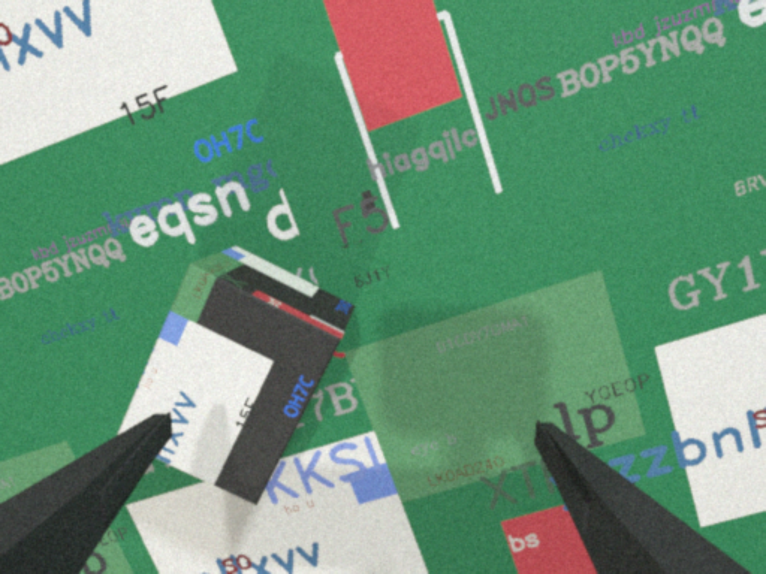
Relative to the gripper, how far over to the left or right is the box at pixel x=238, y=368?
4.3 centimeters left, approximately.
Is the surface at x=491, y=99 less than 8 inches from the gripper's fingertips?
Yes
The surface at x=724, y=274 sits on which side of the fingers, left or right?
The surface at x=724, y=274? right.
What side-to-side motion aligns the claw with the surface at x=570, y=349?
From here, 9.1 centimeters right.
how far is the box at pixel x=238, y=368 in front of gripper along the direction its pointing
About 3.9 centimeters.
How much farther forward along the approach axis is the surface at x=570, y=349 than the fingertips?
The surface at x=570, y=349: 8.1 centimeters.
